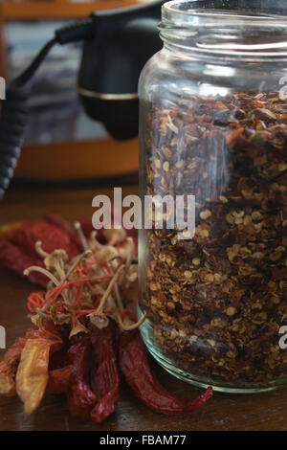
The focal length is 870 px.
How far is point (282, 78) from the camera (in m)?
0.357
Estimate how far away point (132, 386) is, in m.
0.373
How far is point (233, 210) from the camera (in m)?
0.345
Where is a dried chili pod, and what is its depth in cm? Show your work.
Pixel: (104, 371)
Endpoints: (103, 418), (110, 321)
Size in the image = √((110 − 103)² + (418 − 321)²) = 97 px
Real size ≈ 4.2 cm
Distance from the camera = focal length × real size ÷ size in the image = 870 × 4.2 ÷ 97 = 37.7 cm
